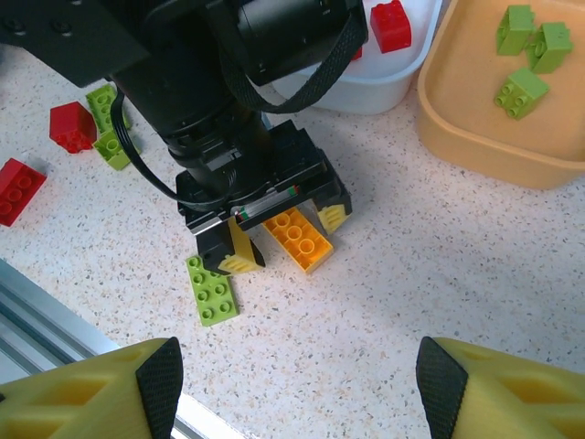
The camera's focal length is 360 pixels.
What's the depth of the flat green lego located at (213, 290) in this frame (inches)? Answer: 12.1 inches
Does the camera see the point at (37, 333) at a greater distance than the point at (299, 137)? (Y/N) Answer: Y
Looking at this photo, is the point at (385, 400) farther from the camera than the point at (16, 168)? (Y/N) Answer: N
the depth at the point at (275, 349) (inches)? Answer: 11.7 inches
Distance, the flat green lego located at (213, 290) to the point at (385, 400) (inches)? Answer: 6.5 inches
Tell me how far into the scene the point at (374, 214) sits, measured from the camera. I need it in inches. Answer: 12.8 inches
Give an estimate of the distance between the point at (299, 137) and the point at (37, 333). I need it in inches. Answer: 12.1 inches
